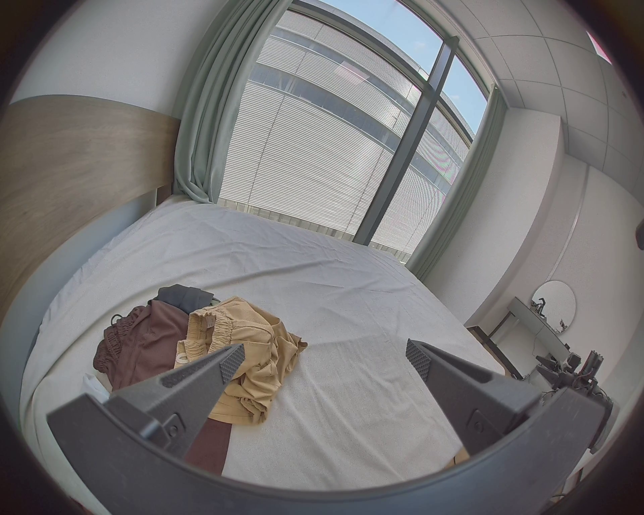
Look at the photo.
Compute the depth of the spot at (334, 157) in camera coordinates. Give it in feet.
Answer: 4.0 feet
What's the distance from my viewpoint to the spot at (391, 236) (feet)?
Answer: 5.6 feet
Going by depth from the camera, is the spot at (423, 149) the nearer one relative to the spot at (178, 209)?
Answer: no
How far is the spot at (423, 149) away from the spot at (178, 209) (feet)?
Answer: 6.4 feet
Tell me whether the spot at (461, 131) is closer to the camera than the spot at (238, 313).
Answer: no
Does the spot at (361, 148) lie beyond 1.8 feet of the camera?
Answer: yes
